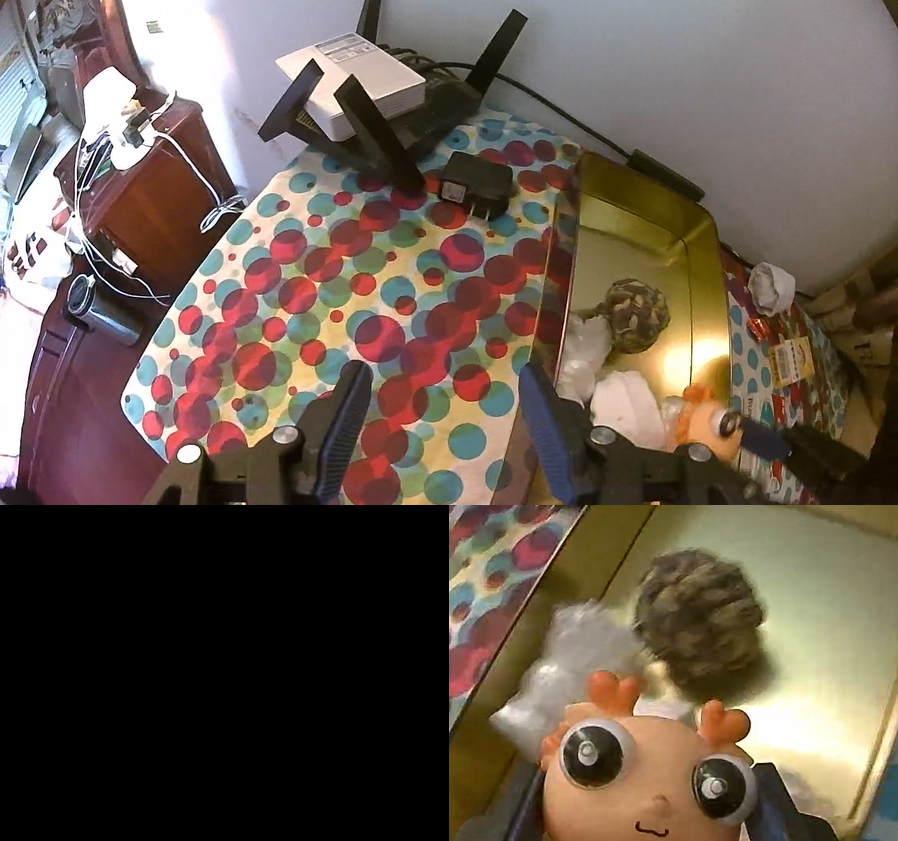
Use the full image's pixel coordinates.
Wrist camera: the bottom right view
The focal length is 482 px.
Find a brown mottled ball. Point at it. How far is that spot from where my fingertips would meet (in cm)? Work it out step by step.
Where the fingertips would meet: pixel (649, 781), depth ≈ 12.9 cm
Brown mottled ball: pixel (709, 614), depth ≈ 17.4 cm
Forward = object depth − fingertip depth = 17.4 − 12.9 = 4.5 cm
Right of the fingertips ≈ 2.2 cm
Down from the fingertips ≈ -4.9 cm
Straight-line distance = √(forward² + right² + down²) = √(4.5² + 2.2² + (-4.9)²) = 7.0 cm
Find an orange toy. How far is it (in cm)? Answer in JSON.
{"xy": [639, 825], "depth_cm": 9.8}
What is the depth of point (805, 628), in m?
0.211
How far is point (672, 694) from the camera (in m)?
0.215
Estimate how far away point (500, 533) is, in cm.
30.3
